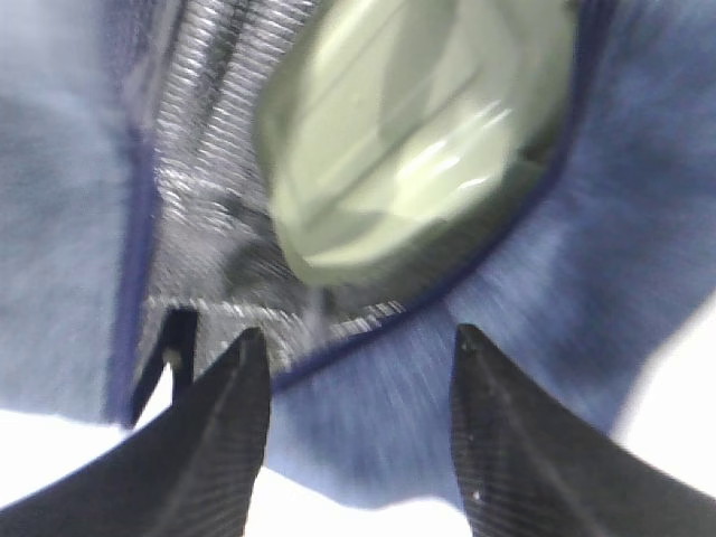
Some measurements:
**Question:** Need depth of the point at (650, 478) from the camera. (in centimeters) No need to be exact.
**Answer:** 7

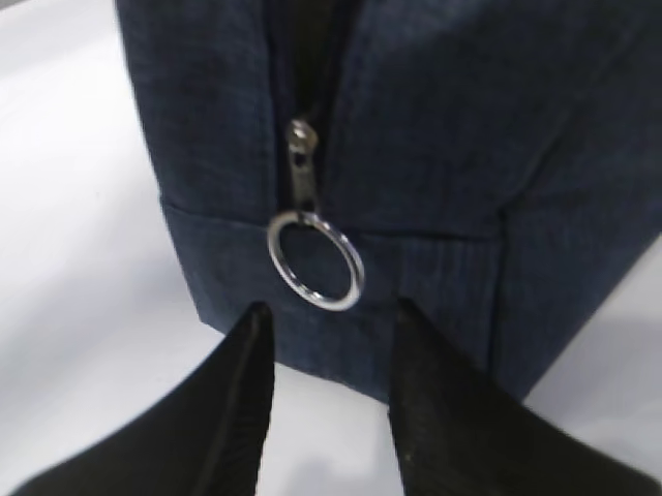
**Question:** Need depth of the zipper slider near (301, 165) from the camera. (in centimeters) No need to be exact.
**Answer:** 12

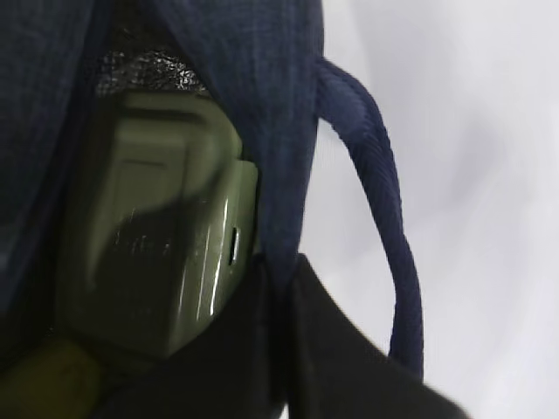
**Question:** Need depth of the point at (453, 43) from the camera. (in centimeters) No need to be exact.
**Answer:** 31

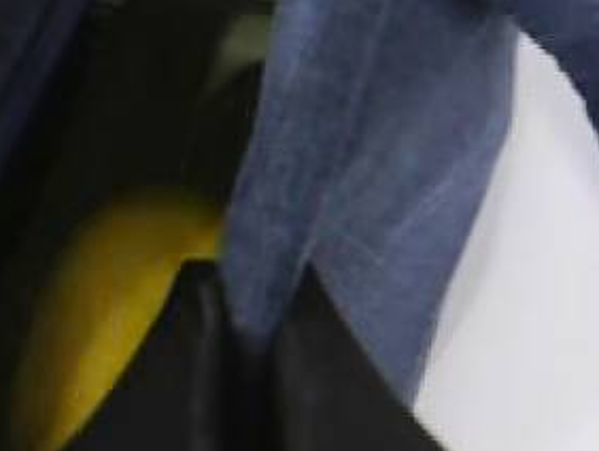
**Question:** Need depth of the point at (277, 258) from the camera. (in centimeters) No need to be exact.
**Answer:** 10

